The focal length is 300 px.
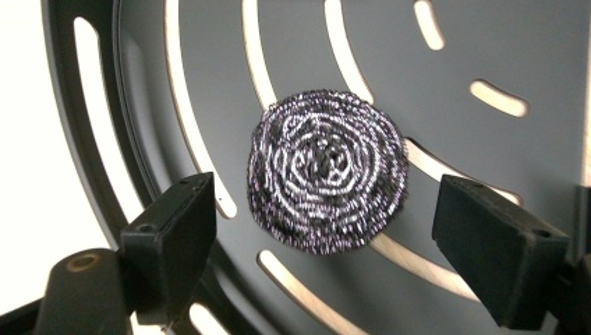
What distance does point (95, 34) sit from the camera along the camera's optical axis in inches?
6.03

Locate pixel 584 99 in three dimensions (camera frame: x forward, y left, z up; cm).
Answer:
(12.7, -12.2, 2.8)

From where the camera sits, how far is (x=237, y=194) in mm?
143

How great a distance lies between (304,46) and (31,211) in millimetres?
164

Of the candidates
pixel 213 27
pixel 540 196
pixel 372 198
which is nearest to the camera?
pixel 372 198

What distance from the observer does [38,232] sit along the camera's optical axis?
15.6 centimetres

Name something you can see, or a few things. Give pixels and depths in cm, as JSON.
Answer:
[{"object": "rack", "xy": [489, 42], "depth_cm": 13.3}, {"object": "steel wool scourer", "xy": [328, 180], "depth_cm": 9.9}]

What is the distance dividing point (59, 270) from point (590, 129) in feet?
0.609

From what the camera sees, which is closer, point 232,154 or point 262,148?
point 262,148

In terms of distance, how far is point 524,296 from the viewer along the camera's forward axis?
0.064 m

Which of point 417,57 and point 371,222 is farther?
point 417,57

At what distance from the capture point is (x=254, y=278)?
0.139m

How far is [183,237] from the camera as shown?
73 millimetres

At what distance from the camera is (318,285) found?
0.136 metres

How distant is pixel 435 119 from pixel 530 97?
0.133 feet

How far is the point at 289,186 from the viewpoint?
0.101 metres

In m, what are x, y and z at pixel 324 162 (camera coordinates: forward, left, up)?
(0.099, -0.009, 0.001)

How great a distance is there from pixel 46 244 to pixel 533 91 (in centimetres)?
24.3
